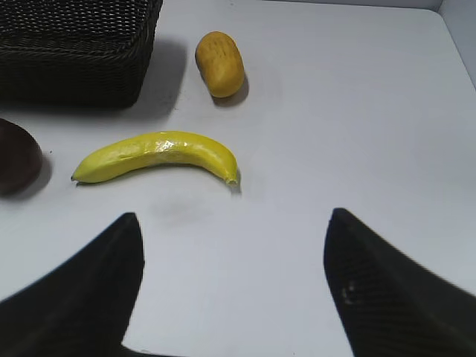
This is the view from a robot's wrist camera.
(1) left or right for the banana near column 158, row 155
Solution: Going by the photo, left.
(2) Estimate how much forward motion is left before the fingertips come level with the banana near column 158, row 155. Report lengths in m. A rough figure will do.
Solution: 0.29 m or so.
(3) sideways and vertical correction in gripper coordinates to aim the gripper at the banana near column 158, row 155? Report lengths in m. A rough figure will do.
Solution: The gripper should go 0.09 m left and 0.09 m down.
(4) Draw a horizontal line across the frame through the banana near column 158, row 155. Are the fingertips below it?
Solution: Yes.
